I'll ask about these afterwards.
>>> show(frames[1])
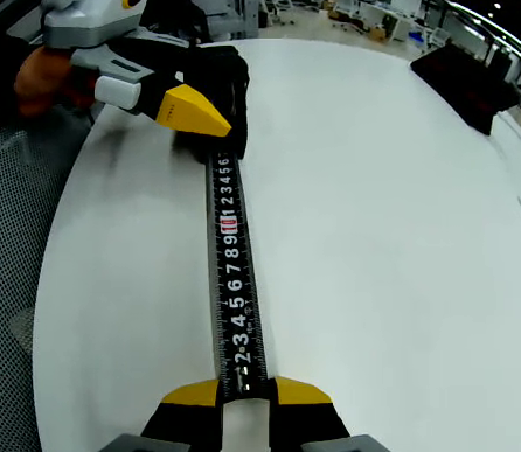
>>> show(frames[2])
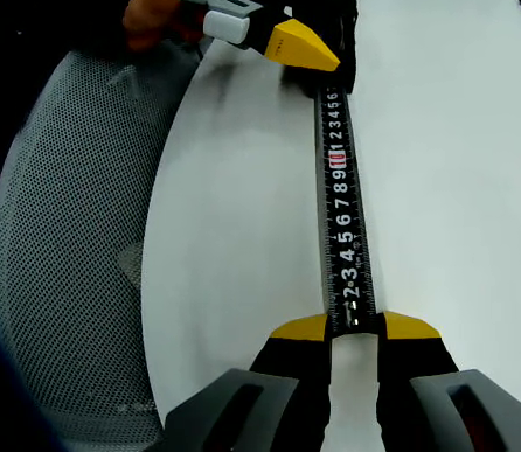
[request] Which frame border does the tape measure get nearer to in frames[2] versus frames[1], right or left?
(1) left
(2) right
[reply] 2
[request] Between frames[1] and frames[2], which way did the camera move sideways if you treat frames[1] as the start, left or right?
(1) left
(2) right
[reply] 1
